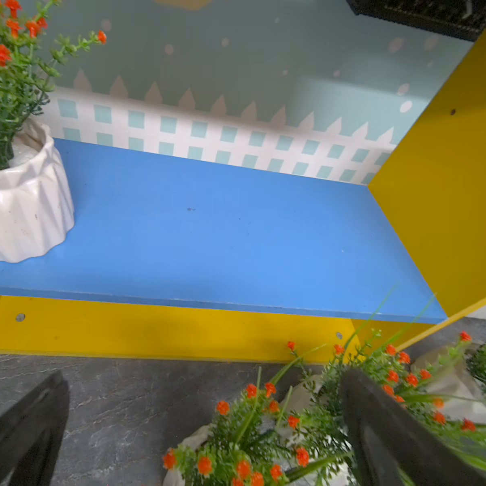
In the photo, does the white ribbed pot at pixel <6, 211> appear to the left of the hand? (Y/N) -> Y
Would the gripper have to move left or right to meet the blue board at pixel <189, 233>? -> left
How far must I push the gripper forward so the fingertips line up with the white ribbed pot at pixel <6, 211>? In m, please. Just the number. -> 0.115
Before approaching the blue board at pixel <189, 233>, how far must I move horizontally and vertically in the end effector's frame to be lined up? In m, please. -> left 0.013, down 0.038
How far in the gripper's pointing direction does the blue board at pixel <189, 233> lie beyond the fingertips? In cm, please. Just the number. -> 19.1
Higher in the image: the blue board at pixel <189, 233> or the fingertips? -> the blue board at pixel <189, 233>
